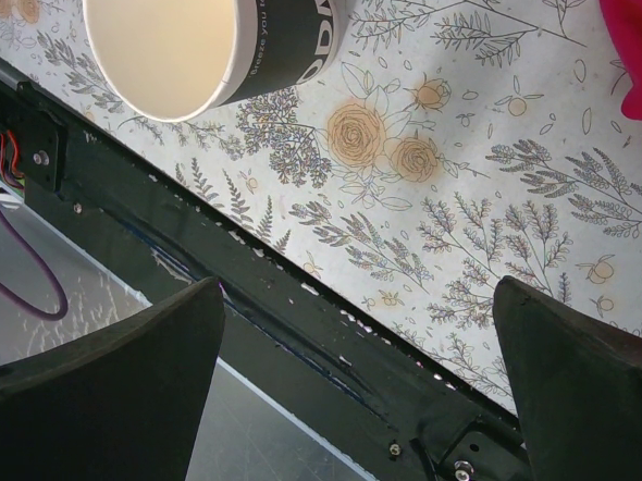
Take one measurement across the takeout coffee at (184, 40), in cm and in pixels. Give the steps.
Physical size ≈ 12.4 cm
Opposite edges: (89, 40), (336, 40)
Size in the image = 336 − 89 = 247 px
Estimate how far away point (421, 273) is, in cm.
30.3
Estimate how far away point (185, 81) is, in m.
0.206
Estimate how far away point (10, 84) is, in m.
0.430
